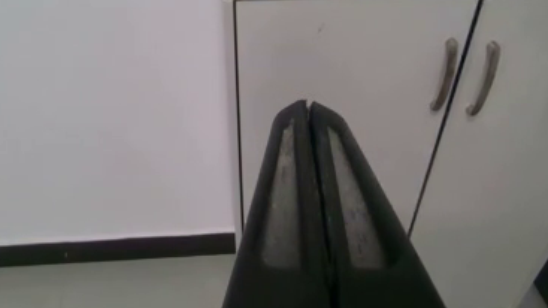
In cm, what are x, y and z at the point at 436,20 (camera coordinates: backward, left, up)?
(-50.9, -16.9, 14.0)

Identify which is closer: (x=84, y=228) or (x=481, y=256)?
(x=481, y=256)

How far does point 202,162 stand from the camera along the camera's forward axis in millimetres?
1005

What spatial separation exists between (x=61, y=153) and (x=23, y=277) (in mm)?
384

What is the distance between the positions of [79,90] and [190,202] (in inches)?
13.81

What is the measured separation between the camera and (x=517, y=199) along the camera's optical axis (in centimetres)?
73.5

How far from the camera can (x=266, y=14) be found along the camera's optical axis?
473 mm

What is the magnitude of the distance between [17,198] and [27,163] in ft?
0.36

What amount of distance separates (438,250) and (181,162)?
0.51 meters

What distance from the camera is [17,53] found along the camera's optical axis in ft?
2.62

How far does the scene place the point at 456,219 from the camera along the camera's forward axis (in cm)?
75.3

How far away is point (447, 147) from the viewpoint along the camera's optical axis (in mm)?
642

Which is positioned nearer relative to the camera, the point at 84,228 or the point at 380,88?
the point at 380,88

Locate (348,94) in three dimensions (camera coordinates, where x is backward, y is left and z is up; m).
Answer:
(-0.558, -0.084, 0.067)

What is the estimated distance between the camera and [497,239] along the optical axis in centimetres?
80.1

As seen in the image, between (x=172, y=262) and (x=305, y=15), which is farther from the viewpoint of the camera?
(x=172, y=262)

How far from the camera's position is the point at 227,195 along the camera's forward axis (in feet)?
3.54

